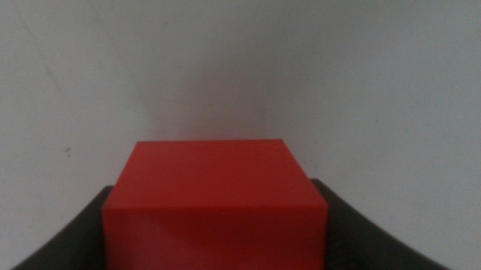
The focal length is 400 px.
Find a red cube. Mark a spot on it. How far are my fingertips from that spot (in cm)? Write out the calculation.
Where the fingertips would meet: pixel (212, 215), depth ~ 11.9 cm
Red cube: pixel (215, 204), depth ~ 9.4 cm
Forward = object depth - fingertip depth = 9.4 - 11.9 = -2.5 cm
Right of the fingertips ~ 0.0 cm
Down from the fingertips ~ -0.9 cm
Straight-line distance = sqrt(forward**2 + right**2 + down**2) = sqrt((-2.5)**2 + 0.0**2 + (-0.9)**2) = 2.7 cm
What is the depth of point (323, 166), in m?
0.172
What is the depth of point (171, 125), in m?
0.160
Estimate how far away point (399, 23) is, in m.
0.163
